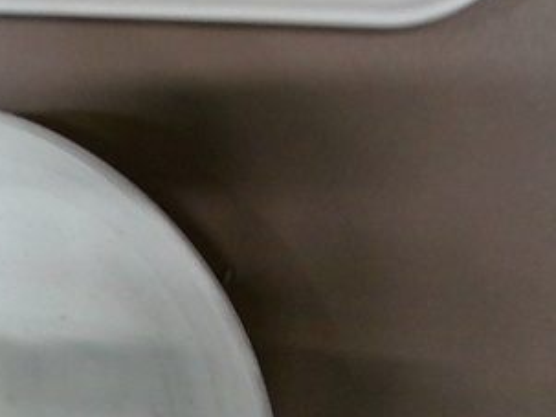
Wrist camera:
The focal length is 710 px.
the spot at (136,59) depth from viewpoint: 197 millimeters
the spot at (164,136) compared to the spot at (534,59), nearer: The spot at (534,59)
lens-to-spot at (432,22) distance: 172 millimeters
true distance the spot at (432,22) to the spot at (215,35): 56 millimeters
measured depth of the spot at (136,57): 197 millimeters
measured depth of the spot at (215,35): 189 millimeters
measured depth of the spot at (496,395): 186 millimeters
